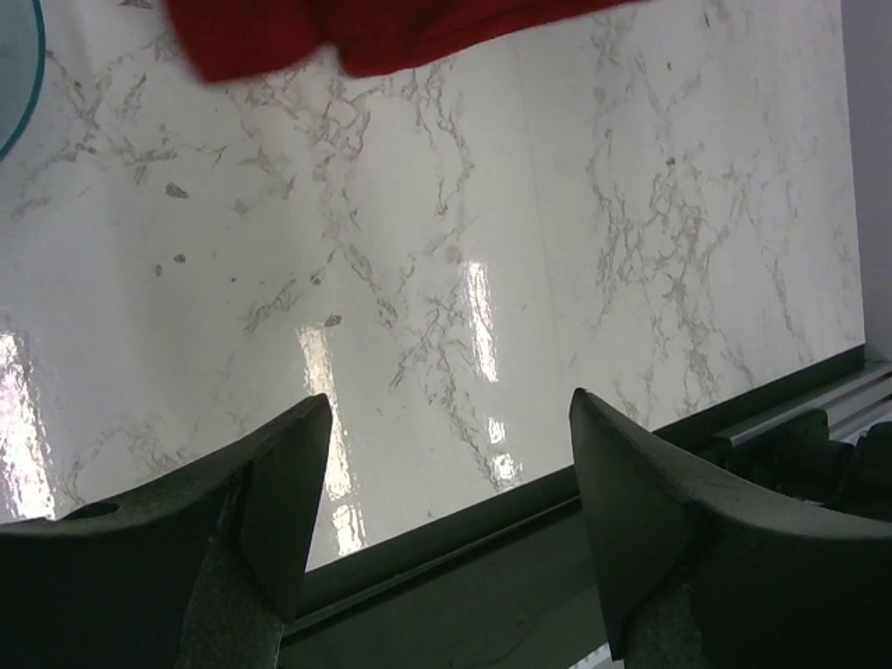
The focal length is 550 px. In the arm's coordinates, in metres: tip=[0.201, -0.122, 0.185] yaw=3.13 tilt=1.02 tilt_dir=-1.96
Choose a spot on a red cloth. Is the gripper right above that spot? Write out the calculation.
Red cloth: pixel (233, 38)
Spot straight below the gripper: (284, 381)
Gap right in the picture ≈ -0.030 m
Gap up in the picture ≈ 0.183 m
Picture right, in the arm's axes = (cos(yaw), sin(yaw)) = (cos(3.13), sin(3.13)) = (-1.000, 0.012)
Picture up, in the arm's axes = (-sin(yaw), cos(yaw)) = (-0.012, -1.000)
Move = gap right × picture right + gap up × picture up = -0.030 × (-1.000, 0.012) + 0.183 × (-0.012, -1.000) = (0.028, -0.183) m
Goal = tip + move = (0.201, -0.122) + (0.028, -0.183) = (0.229, -0.305) m
Distance to move = √(0.028² + (-0.183)²) = 0.185 m
Lined up (within 0.02 m)? 0.185 ≥ 0.02, so no
